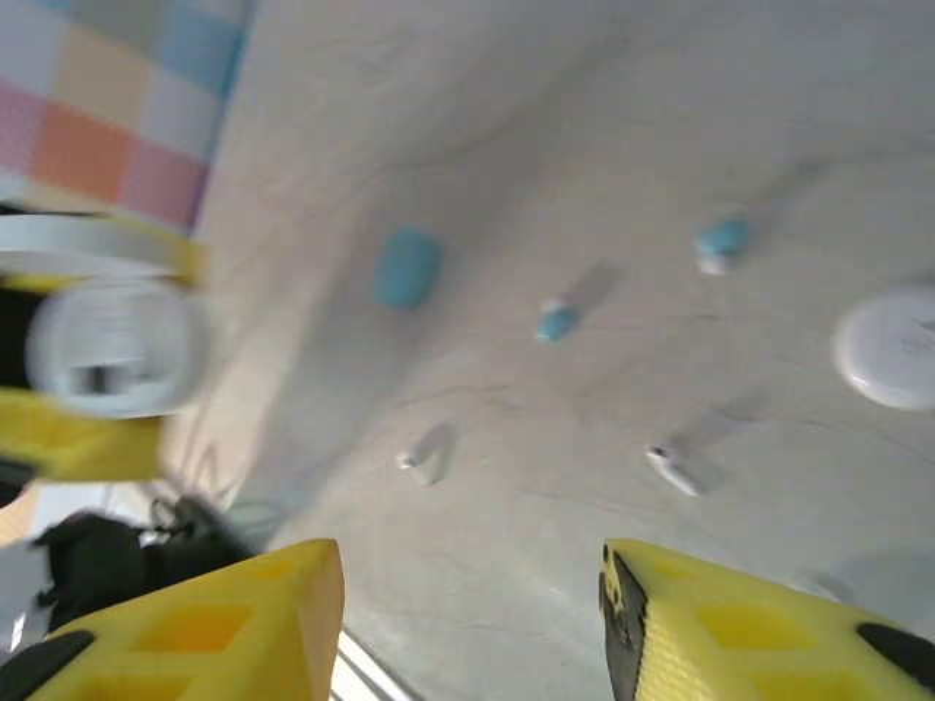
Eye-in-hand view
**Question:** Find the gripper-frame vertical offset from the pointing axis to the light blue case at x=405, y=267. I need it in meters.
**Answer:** Down by 0.053 meters.

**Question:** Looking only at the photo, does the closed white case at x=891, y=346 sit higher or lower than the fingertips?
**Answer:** Higher.

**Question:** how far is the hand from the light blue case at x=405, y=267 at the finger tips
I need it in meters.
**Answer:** 0.330 meters.

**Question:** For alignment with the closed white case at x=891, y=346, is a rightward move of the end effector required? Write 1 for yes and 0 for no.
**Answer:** 1

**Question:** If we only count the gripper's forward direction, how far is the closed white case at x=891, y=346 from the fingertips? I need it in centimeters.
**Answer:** 13.4 centimeters.

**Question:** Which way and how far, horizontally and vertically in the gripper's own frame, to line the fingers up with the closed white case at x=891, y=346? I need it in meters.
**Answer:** Right by 0.167 meters / down by 0.024 meters.

